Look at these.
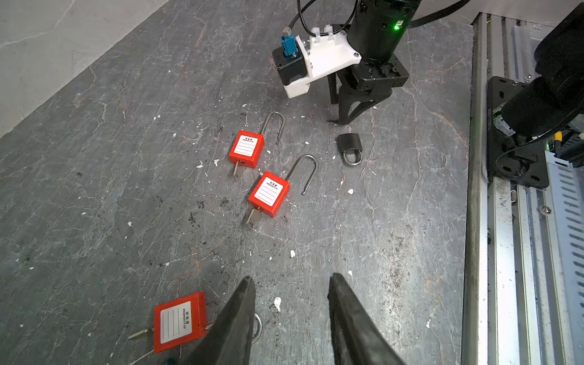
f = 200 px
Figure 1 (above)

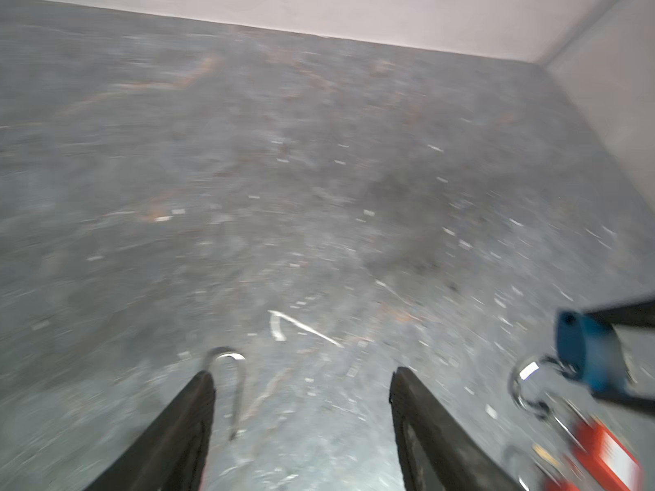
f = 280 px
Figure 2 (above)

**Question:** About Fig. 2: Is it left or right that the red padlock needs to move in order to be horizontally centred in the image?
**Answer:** left

